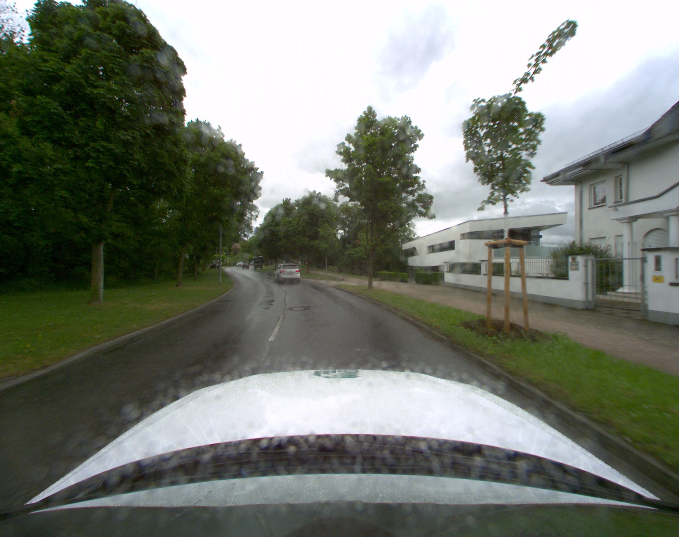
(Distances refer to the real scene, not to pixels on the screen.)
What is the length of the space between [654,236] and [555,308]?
659 centimetres

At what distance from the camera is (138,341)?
5.81 metres

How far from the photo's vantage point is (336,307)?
985 centimetres

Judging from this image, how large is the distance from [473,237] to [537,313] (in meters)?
22.4

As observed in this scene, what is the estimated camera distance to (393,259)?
2556 inches

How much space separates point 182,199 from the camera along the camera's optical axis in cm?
1127

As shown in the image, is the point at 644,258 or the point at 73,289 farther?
the point at 73,289

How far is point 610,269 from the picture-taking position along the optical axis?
13.3m

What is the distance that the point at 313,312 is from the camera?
29.2 ft

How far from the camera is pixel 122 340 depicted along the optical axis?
590cm

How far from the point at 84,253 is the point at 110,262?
1.90m

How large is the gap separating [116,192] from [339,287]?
11723mm

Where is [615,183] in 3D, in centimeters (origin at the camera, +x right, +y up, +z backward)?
(1359, 412, -1417)

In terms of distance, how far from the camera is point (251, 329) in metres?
6.76

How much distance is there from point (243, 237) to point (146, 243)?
17.7 metres

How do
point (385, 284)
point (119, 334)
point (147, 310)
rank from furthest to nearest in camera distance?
1. point (385, 284)
2. point (147, 310)
3. point (119, 334)

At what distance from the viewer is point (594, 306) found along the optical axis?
911cm

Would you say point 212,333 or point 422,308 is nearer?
point 212,333

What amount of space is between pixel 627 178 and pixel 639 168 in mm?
490

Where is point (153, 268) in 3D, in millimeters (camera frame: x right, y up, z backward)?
(-15303, -23, -22600)

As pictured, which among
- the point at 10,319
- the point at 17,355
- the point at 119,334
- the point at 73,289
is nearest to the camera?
the point at 17,355

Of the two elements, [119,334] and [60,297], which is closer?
[119,334]

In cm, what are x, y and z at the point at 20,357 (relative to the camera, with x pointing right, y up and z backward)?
(-526, -145, -451)
